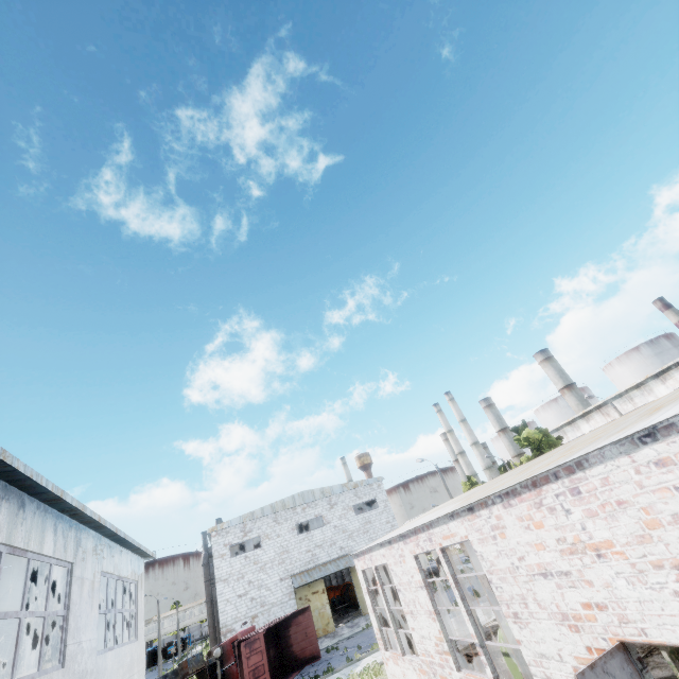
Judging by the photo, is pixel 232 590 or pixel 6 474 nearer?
pixel 6 474

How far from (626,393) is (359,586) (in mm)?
33153

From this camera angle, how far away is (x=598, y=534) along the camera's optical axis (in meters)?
5.98

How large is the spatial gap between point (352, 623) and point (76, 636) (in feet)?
96.1

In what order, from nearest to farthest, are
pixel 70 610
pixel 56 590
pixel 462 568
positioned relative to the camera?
pixel 70 610
pixel 56 590
pixel 462 568

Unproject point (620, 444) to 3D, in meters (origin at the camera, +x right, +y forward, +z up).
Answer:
(4.55, 5.51, -1.70)

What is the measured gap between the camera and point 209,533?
32219 millimetres

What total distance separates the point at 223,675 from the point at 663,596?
2889 centimetres

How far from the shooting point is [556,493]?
6.64 meters

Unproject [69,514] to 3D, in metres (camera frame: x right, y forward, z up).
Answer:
(-6.86, 8.62, -4.43)

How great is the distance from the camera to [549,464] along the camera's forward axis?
7.60 m

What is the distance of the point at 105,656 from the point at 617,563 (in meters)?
13.8

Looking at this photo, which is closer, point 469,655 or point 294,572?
point 469,655

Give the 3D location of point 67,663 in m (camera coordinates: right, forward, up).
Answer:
(-6.30, 7.86, -7.50)

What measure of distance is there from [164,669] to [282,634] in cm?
5218

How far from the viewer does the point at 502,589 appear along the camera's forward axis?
823 centimetres

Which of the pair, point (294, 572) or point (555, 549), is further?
point (294, 572)

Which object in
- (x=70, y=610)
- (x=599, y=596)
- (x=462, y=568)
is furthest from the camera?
(x=462, y=568)

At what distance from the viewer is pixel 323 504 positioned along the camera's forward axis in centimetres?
3619

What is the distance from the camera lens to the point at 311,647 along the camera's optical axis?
77.9 feet

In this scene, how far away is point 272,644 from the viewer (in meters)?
22.8

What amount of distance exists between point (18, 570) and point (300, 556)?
92.9ft

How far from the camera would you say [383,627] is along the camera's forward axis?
15352 mm
